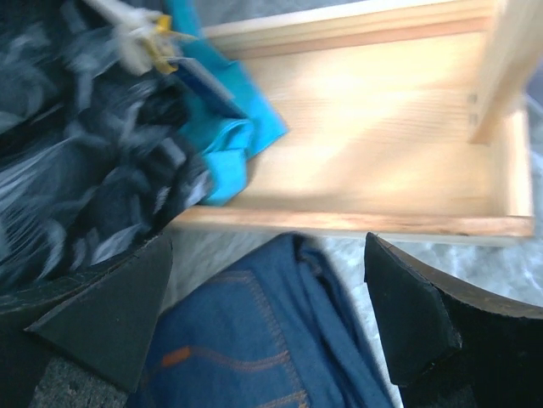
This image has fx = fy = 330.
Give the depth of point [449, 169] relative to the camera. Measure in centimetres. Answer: 31.7 centimetres
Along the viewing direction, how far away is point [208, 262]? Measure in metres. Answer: 0.376 metres
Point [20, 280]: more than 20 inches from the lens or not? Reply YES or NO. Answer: NO
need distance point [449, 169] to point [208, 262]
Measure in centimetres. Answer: 26.8 centimetres
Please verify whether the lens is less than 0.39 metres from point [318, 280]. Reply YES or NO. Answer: YES
